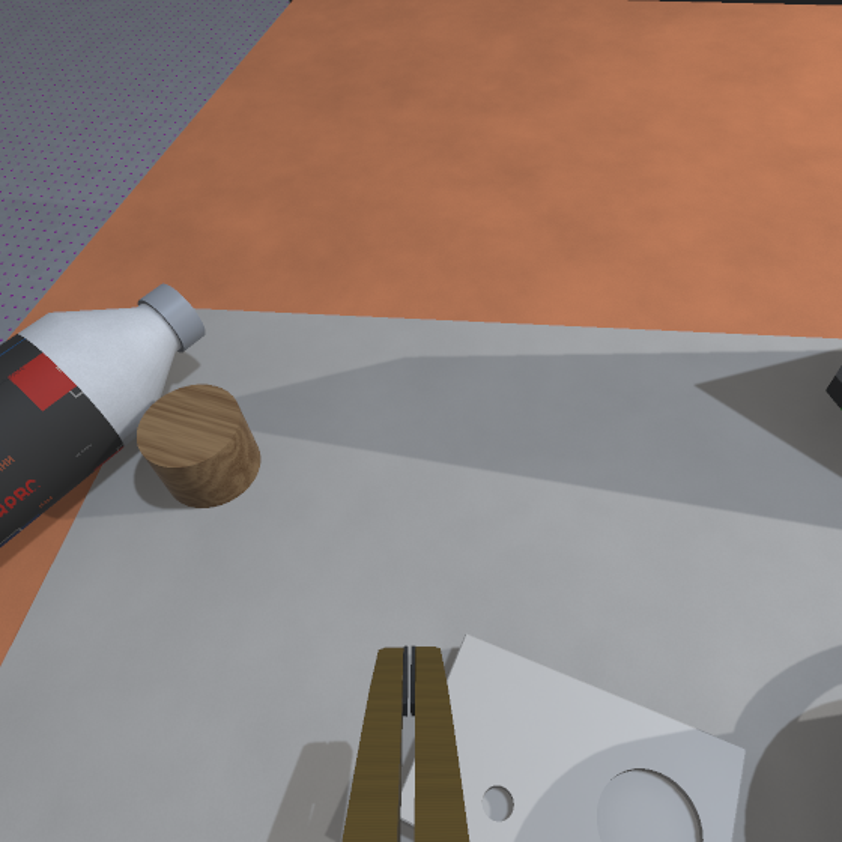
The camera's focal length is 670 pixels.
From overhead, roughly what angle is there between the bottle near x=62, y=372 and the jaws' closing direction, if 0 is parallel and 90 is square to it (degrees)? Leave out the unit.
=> 50
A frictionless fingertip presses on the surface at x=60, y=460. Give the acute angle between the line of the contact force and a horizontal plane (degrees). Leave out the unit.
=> 6
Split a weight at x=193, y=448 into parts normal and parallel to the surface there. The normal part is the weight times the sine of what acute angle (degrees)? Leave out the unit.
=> 90
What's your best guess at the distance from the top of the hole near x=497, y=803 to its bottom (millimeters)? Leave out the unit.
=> 5
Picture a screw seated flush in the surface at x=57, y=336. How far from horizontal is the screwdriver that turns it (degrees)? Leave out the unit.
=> 82
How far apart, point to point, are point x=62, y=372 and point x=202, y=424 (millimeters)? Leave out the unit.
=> 56
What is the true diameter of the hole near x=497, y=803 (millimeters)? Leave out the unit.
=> 9
